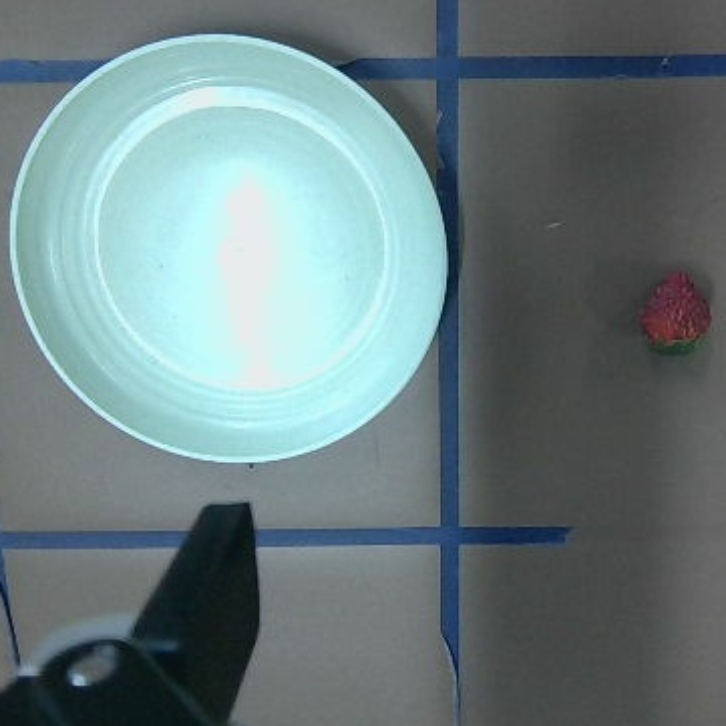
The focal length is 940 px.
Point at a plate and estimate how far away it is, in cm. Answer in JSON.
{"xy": [232, 248], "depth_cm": 44.5}
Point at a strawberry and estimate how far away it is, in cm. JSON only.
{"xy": [674, 314], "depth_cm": 43.4}
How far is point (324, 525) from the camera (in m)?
0.487
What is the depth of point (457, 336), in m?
0.462
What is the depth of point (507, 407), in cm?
47.2
